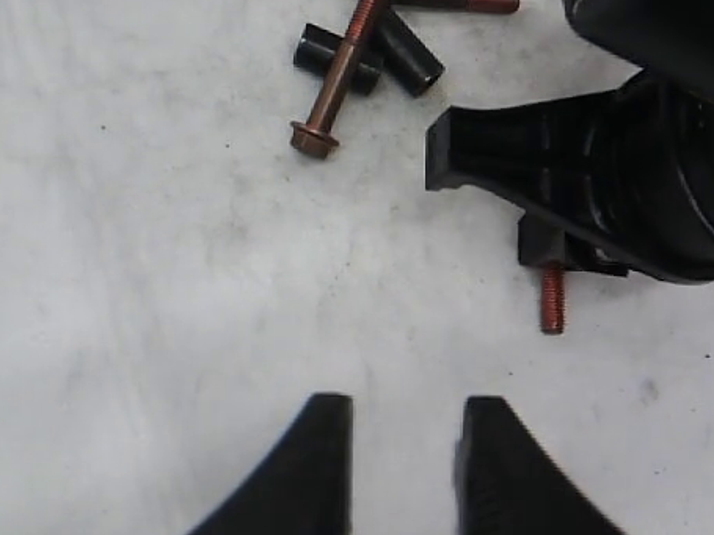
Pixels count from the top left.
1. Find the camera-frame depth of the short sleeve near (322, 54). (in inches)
about 11.9 in
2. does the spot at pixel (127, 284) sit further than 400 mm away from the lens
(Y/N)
N
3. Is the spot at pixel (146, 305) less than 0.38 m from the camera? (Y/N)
Y
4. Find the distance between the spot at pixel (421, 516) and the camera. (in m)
about 0.279 m
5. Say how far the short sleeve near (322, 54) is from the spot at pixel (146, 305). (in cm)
about 11.6 cm
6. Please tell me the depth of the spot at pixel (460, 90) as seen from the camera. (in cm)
about 33.0 cm
